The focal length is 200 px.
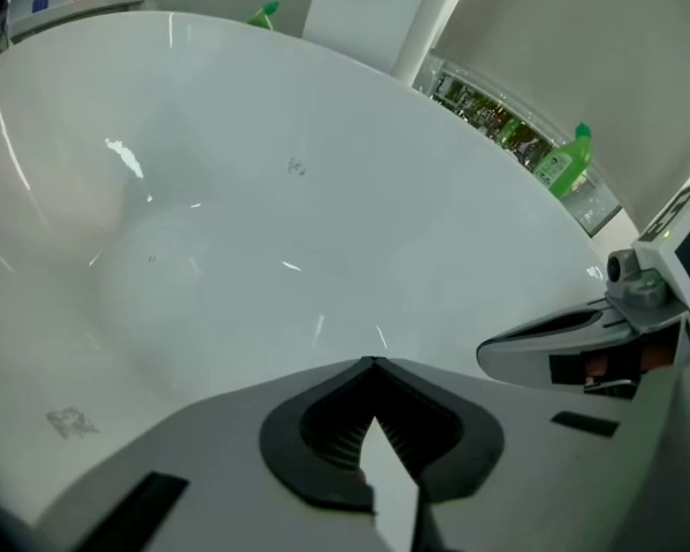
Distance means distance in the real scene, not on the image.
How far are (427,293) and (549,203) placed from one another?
258mm

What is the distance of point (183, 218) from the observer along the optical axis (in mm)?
455

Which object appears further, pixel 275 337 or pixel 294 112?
pixel 275 337

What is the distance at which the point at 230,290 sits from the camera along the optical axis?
41.8cm

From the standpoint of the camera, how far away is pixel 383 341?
42.8 cm

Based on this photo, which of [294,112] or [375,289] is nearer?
[294,112]

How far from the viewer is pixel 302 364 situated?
1.266 ft

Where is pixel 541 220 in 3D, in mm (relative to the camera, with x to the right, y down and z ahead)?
(276, -75, 202)

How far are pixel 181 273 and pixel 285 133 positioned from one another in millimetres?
374

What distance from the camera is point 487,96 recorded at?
304 millimetres

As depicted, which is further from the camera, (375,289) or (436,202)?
(375,289)

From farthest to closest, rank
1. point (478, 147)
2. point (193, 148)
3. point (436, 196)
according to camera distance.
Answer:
point (193, 148), point (436, 196), point (478, 147)

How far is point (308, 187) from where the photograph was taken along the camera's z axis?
36.9 centimetres

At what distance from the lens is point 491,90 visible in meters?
0.277

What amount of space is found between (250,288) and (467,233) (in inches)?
17.23

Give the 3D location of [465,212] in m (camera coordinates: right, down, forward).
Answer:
(0.180, -0.095, 0.263)

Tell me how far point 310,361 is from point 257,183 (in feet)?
1.294

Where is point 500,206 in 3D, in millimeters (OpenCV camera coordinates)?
(220, -98, 229)

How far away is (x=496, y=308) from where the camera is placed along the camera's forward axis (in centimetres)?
31.1

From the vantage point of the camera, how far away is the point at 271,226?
1.487 feet

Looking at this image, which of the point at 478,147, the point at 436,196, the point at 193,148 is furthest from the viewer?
the point at 193,148

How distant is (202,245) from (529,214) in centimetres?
65.4

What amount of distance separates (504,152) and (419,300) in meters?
0.296
